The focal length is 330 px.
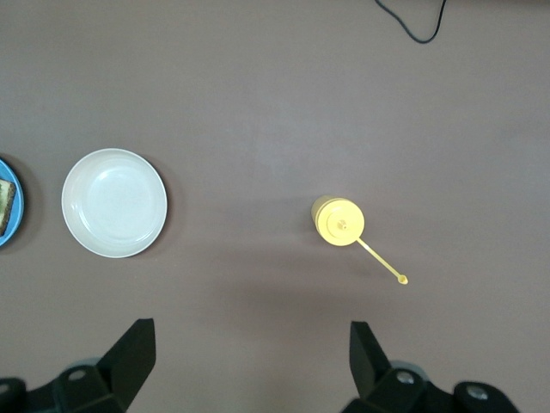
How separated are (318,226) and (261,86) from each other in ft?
0.981

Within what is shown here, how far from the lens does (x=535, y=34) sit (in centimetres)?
56.2

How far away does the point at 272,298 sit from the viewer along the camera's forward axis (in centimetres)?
62.0

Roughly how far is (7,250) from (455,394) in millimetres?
797

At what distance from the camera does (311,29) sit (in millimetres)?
583

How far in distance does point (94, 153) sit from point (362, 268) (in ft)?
1.730

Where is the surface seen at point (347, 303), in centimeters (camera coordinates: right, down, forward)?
(13.0, 17.6, 61.3)

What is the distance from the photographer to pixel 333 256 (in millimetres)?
608

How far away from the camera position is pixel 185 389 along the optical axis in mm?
642

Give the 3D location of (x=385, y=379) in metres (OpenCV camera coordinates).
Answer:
(0.034, 0.055, 0.105)

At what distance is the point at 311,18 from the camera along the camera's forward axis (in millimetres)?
581

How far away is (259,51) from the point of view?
0.590 metres

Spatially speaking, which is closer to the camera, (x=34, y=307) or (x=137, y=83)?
(x=137, y=83)

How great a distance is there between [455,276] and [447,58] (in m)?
0.386

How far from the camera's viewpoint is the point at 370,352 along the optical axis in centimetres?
12.0

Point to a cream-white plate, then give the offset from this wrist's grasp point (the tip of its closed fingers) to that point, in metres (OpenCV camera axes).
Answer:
(114, 204), offset (-0.292, -0.067, 0.453)

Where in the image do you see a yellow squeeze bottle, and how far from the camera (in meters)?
[337,220], 0.430 meters
